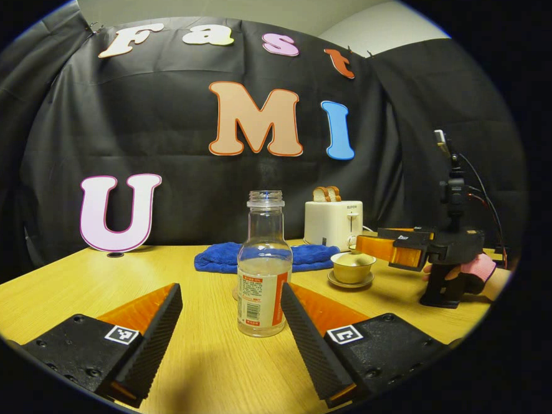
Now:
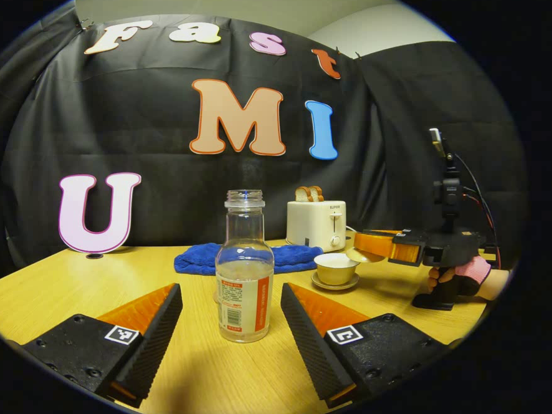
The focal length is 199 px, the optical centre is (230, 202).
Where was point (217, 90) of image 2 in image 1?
[233, 92]
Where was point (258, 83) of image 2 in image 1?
[274, 85]
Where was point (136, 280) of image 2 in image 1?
[156, 278]
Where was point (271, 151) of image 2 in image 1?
[289, 151]
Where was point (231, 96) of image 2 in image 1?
[248, 98]
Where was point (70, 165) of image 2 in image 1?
[90, 167]
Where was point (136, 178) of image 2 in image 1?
[157, 179]
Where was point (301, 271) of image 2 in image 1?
[318, 270]
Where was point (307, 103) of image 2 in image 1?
[323, 104]
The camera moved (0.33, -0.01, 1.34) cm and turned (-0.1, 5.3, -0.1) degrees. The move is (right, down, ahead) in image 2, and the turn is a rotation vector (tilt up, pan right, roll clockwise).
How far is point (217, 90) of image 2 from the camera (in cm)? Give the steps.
In image 1: (233, 92)
Lens distortion: too large to triangulate
Depth ≈ 63.7 cm
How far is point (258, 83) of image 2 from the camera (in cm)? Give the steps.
In image 1: (274, 85)
Lens distortion: too large to triangulate
Depth ≈ 68.0 cm
